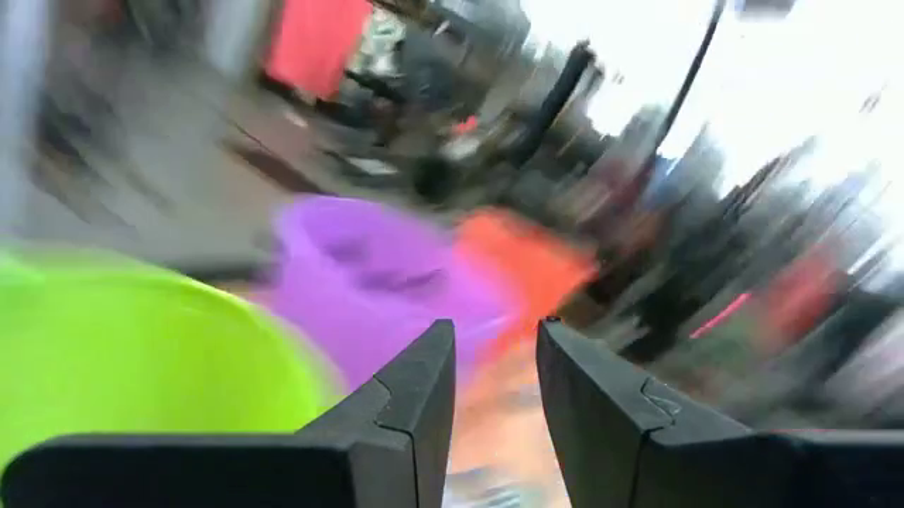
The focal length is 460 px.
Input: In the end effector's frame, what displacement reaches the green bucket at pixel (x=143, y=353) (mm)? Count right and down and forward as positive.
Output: [-154, 56, 83]
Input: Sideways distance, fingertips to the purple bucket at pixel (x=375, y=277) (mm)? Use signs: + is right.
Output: -84
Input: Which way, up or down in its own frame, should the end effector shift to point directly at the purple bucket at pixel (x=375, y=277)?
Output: down
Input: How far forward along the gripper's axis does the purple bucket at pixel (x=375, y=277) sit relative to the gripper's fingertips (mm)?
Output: 286
